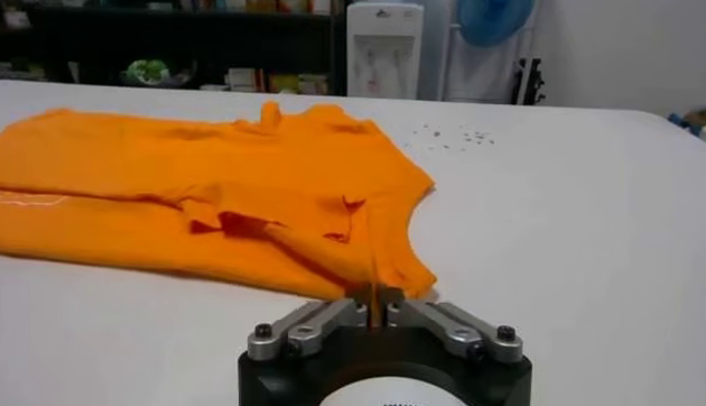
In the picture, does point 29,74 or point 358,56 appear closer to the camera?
point 358,56

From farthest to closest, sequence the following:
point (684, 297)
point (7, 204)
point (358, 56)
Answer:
1. point (358, 56)
2. point (7, 204)
3. point (684, 297)

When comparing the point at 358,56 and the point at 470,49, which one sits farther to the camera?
the point at 470,49

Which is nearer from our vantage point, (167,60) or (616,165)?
(616,165)

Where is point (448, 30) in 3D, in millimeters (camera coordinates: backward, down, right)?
(-1441, -677, 378)

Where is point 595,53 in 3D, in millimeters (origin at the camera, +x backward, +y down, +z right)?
(-1659, -683, 1109)

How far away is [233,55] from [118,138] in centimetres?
167.9

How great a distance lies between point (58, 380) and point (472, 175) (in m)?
0.360

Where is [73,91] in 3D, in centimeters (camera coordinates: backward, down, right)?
(-66.7, -20.3, -51.0)

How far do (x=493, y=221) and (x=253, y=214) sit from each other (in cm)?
20.0

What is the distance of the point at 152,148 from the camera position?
443mm

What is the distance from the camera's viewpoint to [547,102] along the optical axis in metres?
1.795

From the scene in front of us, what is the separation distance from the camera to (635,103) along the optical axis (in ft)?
5.682

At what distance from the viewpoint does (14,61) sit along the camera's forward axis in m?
2.170

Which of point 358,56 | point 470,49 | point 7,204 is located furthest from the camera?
point 470,49

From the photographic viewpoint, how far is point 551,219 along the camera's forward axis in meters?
0.314

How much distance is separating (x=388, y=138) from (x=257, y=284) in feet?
0.892

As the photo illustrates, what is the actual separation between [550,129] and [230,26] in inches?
72.39

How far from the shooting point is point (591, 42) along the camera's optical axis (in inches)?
64.65

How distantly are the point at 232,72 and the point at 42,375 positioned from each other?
1.904 meters

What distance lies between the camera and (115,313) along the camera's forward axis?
22.6 centimetres

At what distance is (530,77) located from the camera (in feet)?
5.415

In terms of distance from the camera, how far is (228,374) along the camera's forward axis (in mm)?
192
